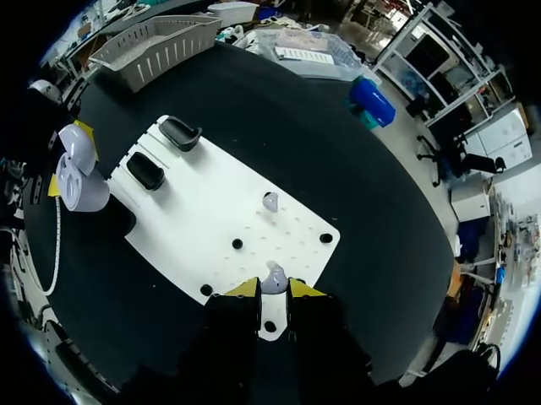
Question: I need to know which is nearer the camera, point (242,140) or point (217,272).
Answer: point (217,272)

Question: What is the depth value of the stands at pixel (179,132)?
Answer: about 6.6 inches

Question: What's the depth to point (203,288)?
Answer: about 6.3 inches

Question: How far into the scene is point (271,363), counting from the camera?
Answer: about 6.6 inches

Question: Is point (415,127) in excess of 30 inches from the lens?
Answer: yes

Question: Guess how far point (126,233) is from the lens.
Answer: about 5.6 inches

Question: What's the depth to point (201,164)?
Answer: about 7.6 inches

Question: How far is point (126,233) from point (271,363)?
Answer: about 9.2 inches

